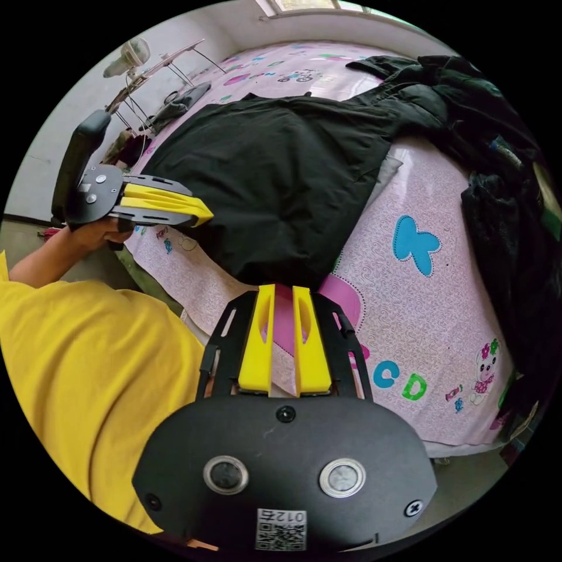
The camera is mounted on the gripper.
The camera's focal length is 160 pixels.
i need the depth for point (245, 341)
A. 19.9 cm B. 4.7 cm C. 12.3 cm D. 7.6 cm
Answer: D
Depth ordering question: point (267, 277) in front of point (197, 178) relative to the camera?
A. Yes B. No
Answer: A
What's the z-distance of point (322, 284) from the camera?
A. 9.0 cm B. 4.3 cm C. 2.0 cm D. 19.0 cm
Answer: D
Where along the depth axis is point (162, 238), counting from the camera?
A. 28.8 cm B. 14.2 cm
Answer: A
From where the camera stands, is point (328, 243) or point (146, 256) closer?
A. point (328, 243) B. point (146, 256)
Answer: A
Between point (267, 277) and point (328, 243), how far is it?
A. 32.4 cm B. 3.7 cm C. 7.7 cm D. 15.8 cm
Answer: C
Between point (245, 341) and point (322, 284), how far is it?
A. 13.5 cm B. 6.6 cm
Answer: A
